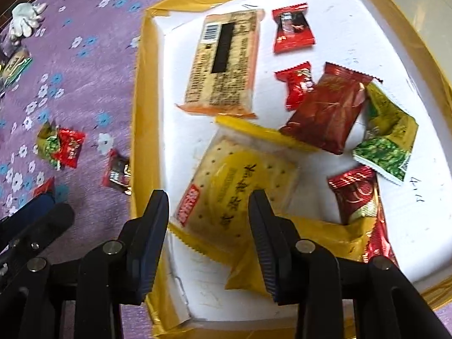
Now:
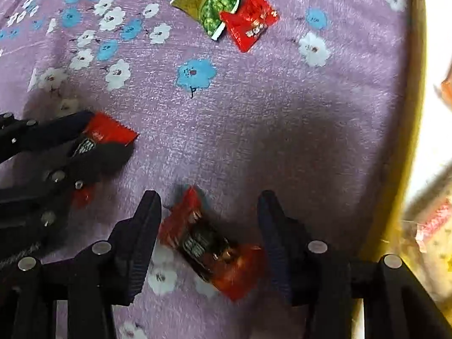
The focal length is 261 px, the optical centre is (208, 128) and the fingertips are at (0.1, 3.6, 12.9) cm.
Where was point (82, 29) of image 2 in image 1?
[6, 196]
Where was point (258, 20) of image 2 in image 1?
[69, 147]
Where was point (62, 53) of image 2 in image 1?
[1, 215]
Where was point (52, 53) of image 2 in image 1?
out of view
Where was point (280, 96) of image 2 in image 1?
[96, 183]
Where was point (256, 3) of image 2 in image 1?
[64, 138]
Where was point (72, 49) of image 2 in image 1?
[5, 210]
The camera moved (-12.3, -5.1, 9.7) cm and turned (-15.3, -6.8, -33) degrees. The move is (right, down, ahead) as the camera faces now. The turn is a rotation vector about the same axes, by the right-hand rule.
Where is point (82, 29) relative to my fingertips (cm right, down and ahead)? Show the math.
Match in image 1: (6, 196)
Lens distortion: too large to triangulate
Depth: about 21.2 cm
Right of the camera: about -11.8 cm
Down from the camera: about -9.3 cm
Offset = (right, down, depth) - fingertips = (-11.8, -9.3, 21.2) - (0.1, 3.6, 12.9) = (-11.9, -12.9, 8.3) cm
If I closed now, would that point be between the fingertips? no
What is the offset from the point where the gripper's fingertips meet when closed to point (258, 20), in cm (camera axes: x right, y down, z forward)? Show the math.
Match in image 1: (69, 147)
Lens distortion: too large to triangulate
Depth: about 16.1 cm
Right of the camera: about 3.3 cm
Down from the camera: about -7.2 cm
Offset = (right, down, depth) - fingertips = (3.3, -7.2, 16.1) - (0.1, 3.6, 12.9) = (3.2, -10.8, 3.2) cm
If I closed now, would that point be between the fingertips? no
